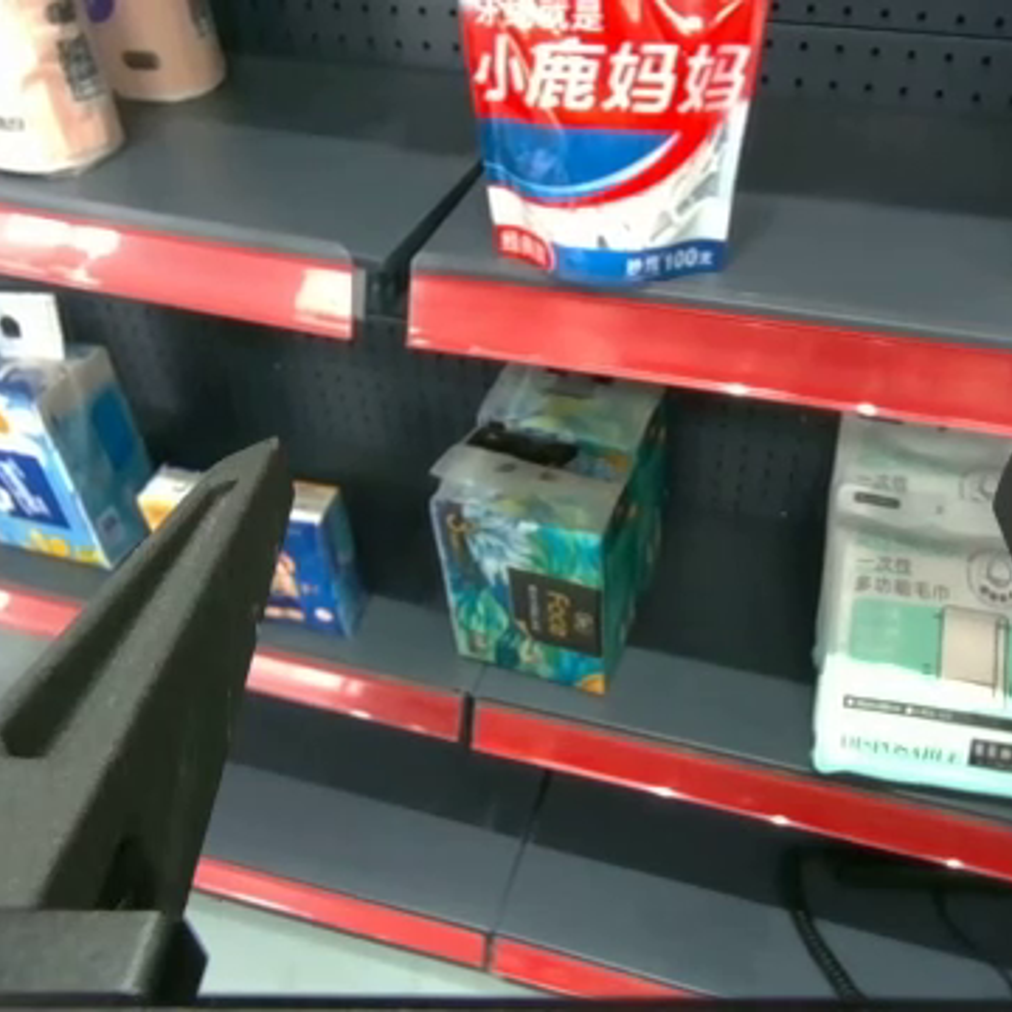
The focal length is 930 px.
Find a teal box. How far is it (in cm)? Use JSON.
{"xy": [29, 417], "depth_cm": 72.4}
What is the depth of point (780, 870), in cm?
101.3
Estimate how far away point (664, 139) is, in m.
0.442
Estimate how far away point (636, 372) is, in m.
0.482
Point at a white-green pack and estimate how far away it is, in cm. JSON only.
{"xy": [934, 656], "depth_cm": 71.0}
